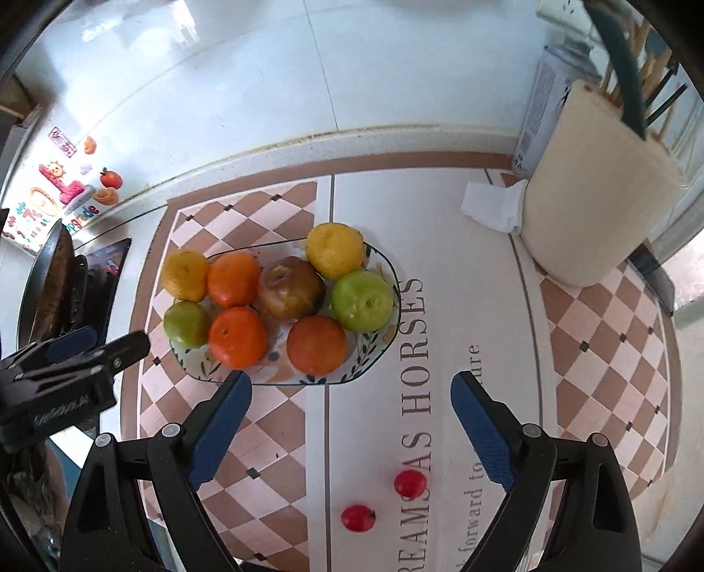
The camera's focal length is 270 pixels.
Compute the depth of the crumpled tissue in camera coordinates. It may not be in the frame, in which case answer 'None'. 29.9cm.
which one closer to camera, the point at [186, 221] or the point at [458, 319]? The point at [458, 319].
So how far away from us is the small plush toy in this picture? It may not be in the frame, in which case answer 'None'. None
